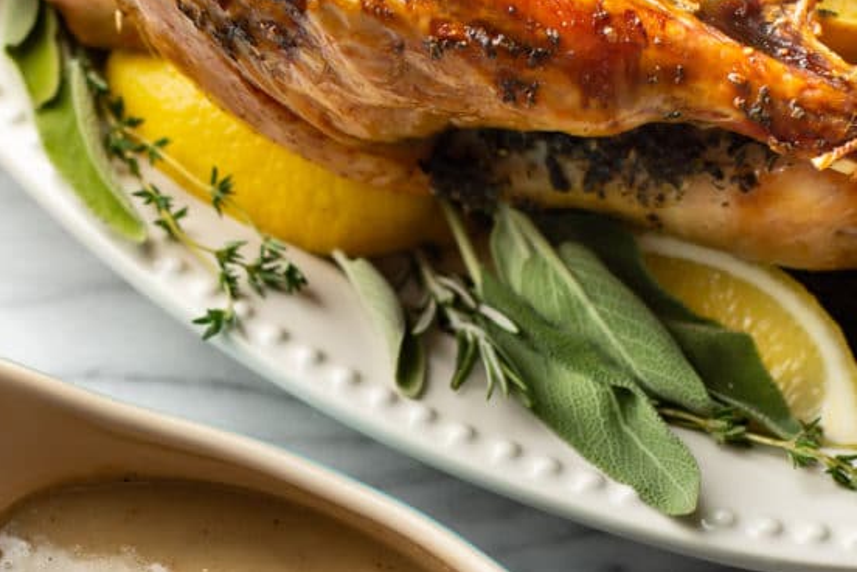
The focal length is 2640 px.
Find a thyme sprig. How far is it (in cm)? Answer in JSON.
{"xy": [135, 159], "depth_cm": 61.1}
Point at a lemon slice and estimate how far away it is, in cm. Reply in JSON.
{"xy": [269, 171], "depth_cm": 60.2}
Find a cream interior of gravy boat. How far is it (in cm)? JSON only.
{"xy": [86, 435], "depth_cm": 51.4}
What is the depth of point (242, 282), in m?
0.595
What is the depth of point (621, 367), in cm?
57.0
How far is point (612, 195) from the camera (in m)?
0.578
